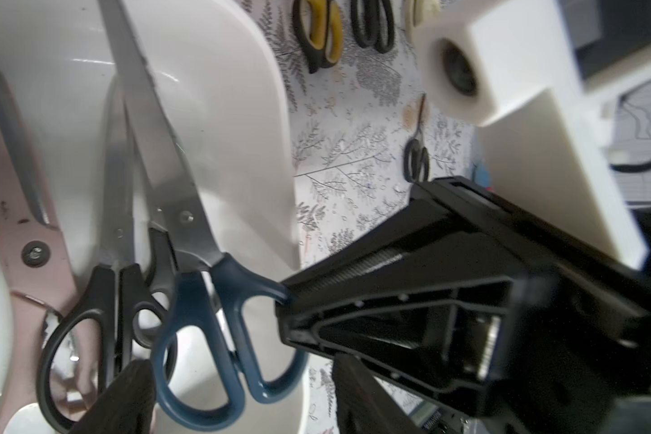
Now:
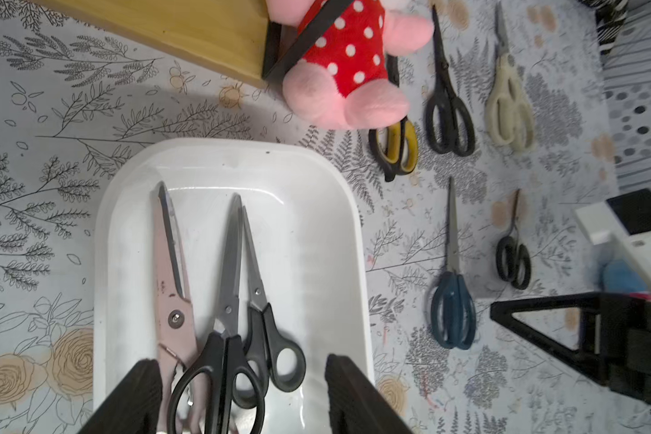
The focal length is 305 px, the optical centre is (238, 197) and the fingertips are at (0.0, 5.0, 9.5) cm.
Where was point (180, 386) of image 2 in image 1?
[55, 340]
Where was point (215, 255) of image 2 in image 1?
[94, 160]
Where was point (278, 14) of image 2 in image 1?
out of view
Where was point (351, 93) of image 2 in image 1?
out of view
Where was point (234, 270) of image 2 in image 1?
[124, 179]
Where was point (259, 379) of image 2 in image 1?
[169, 312]
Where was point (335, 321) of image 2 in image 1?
[258, 233]
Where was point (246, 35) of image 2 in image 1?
out of view
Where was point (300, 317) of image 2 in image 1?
[220, 234]
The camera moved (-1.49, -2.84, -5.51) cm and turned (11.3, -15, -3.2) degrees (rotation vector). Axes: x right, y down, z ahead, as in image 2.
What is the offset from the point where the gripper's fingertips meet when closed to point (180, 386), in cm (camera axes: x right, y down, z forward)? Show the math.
Same point in image 1: (55, 340)
Lens distortion: small
Without the rotation = (55, 340) rotated by (-11.3, 15, 3.2) degrees = (129, 390)
Disparity in x = 129 - 180 = -51 px
Pixels from centre = 129 - 238 = -109 px
Depth = (focal length * move right - pixels from centre * move ahead) / disparity = (305 * (-1.49) - (-109) * (-5.51)) / (-51) = (-454.45 - 600.59) / (-51) = -1055.04 / (-51) = 20.7 cm
Right of the camera ≈ -4.0 cm
Down from the camera ≈ 12.0 cm
From the fingertips = (right, down, depth) - fingertips = (-4.0, 12.0, 20.7) - (0.0, 5.0, 9.5) = (-4.0, 7.0, 11.2) cm
Between the fingers? no
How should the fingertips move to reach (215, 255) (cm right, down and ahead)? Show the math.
Same point in image 1: (94, 160)
Lens distortion: small, but non-square pixels can throw off triangulation
Depth ≈ 23.7 cm
Right of the camera ≈ -1.8 cm
Down from the camera ≈ 4.2 cm
From the fingertips = (right, down, depth) - fingertips = (-1.8, 4.2, 23.7) - (0.0, 5.0, 9.5) = (-1.8, -0.8, 14.2) cm
Between the fingers? no
